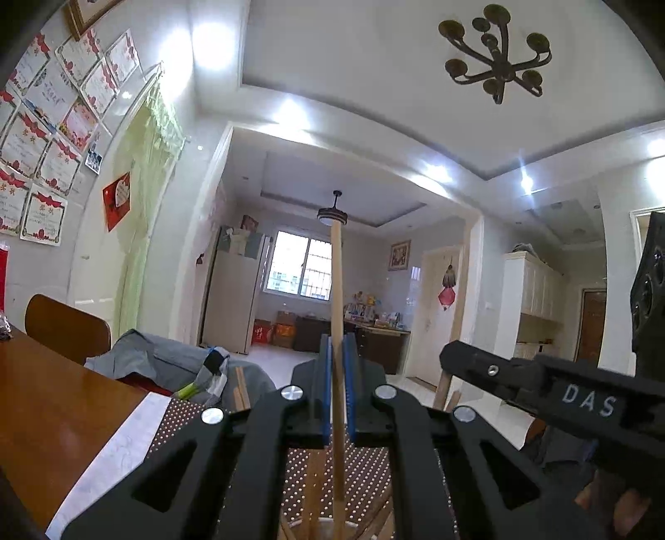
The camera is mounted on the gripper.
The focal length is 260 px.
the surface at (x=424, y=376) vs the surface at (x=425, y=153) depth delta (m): 1.15
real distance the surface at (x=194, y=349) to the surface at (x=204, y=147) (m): 1.96
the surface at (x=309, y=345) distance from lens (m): 4.28
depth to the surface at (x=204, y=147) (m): 1.80
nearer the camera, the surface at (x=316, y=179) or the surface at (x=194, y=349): surface at (x=194, y=349)
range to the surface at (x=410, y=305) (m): 3.82
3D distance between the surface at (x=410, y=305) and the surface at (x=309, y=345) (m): 1.83
